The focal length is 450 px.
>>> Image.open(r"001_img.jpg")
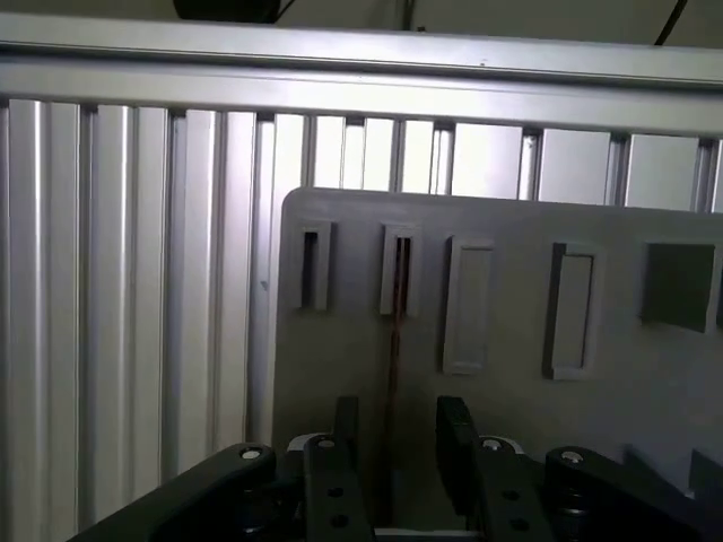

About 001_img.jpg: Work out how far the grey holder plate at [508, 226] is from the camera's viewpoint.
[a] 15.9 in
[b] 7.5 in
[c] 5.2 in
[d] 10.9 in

b

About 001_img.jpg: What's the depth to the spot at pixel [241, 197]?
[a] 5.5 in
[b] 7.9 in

b

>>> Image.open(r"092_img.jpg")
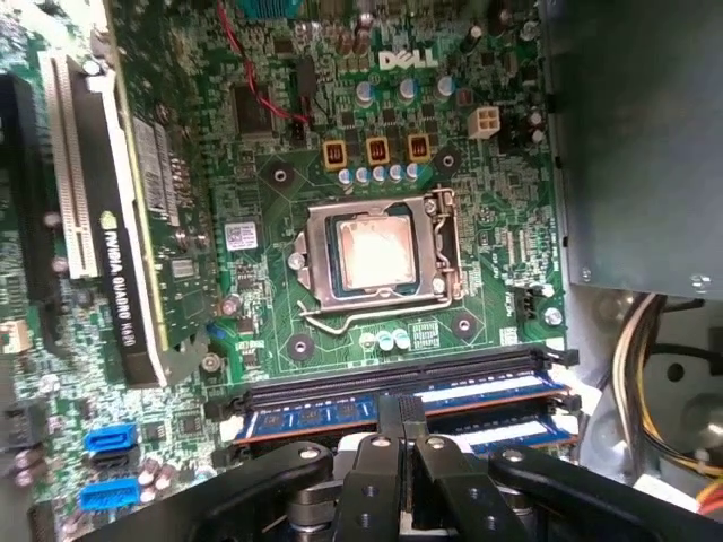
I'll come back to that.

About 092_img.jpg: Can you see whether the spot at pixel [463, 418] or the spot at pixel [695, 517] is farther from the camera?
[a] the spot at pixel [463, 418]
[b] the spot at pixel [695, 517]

a

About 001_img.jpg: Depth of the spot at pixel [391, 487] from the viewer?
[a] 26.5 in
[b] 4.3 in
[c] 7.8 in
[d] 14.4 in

c

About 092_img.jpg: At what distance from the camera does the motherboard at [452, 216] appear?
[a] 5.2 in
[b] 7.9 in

b

